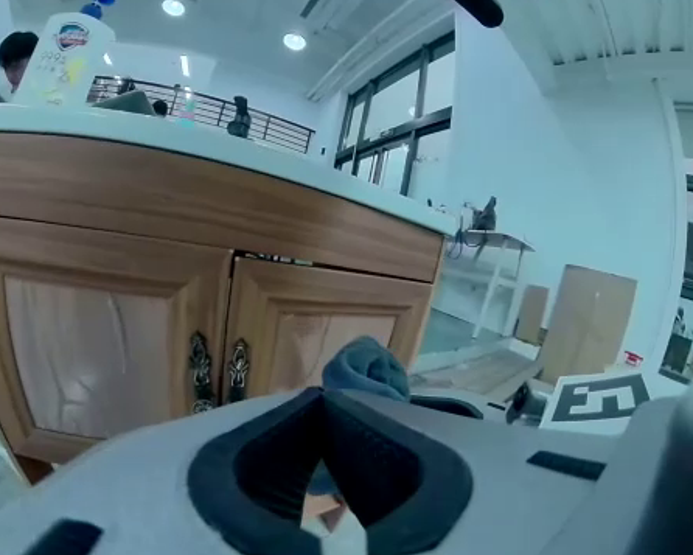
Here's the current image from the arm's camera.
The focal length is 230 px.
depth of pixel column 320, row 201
From where the picture was taken, pixel column 320, row 201 is about 8.7 inches away.
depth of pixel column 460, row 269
From where the picture was taken, pixel column 460, row 269 is about 87.3 inches away.
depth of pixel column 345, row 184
From where the picture was taken, pixel column 345, row 184 is about 9.0 inches away.
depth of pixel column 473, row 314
From where the picture was taken, pixel column 473, row 314 is about 82.3 inches away.
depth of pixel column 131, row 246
From where the picture was taken, pixel column 131, row 246 is about 5.5 inches away.
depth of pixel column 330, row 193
From where the picture was taken, pixel column 330, row 193 is about 8.8 inches away.
